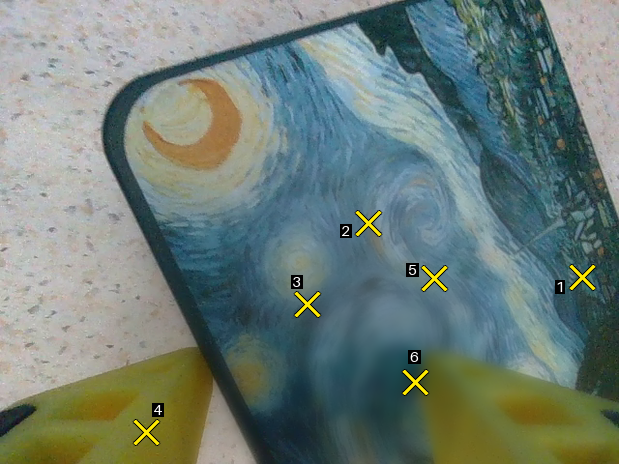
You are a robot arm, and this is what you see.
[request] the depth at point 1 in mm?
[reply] 112
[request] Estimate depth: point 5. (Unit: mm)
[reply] 96
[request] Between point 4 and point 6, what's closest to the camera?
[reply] point 4
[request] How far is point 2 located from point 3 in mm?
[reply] 24
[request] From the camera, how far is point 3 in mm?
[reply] 85
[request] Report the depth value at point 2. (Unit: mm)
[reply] 91
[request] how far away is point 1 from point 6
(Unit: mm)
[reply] 63
